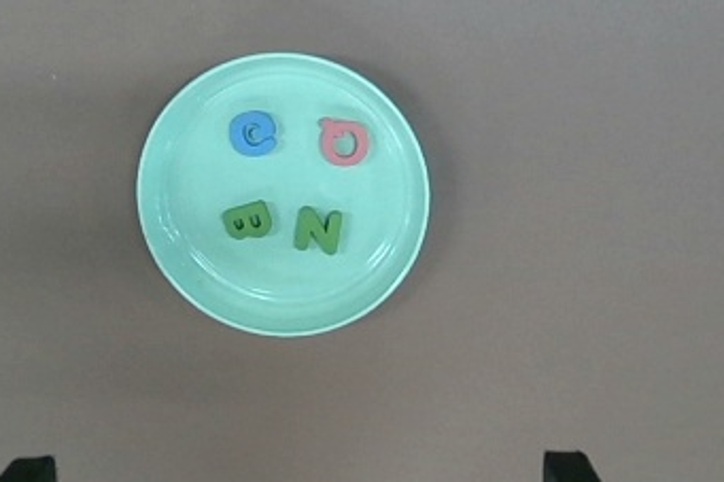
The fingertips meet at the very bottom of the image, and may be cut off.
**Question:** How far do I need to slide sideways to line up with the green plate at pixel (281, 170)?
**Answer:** 1.4 inches to the left.

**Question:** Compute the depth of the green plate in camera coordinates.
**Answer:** 22.5 inches.

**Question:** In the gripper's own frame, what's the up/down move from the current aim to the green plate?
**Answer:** 0.4 inches up.

